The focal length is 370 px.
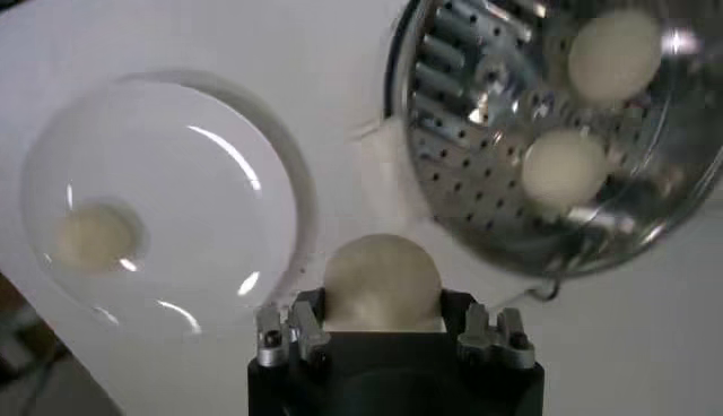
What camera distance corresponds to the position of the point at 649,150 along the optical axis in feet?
1.177

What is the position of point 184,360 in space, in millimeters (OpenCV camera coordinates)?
(-256, 206, 527)

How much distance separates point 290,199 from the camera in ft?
1.555

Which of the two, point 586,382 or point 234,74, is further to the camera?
point 586,382

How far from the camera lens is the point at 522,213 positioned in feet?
1.234

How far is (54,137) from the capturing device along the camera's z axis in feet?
1.373

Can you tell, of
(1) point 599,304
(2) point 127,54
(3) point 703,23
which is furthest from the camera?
(1) point 599,304

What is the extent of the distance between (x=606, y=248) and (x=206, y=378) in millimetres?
538

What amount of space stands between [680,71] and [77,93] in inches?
24.37

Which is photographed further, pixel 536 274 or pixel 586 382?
pixel 586 382

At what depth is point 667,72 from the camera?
1.144 feet

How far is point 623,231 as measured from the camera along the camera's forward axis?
0.334 metres

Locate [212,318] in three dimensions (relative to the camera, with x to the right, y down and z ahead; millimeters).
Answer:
(-208, 142, 510)

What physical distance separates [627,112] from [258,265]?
0.452 metres

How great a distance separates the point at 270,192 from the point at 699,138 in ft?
1.455

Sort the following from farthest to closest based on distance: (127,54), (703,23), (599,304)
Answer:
(599,304)
(127,54)
(703,23)

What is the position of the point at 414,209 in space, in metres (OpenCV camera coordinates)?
(0.042, -0.005, 0.318)

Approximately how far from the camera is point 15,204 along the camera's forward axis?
43.2 centimetres

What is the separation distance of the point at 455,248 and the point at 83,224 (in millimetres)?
495

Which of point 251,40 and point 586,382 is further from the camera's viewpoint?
point 586,382

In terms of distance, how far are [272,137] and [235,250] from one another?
155mm

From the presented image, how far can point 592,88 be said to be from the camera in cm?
32.8

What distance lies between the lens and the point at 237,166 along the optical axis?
45.7 cm
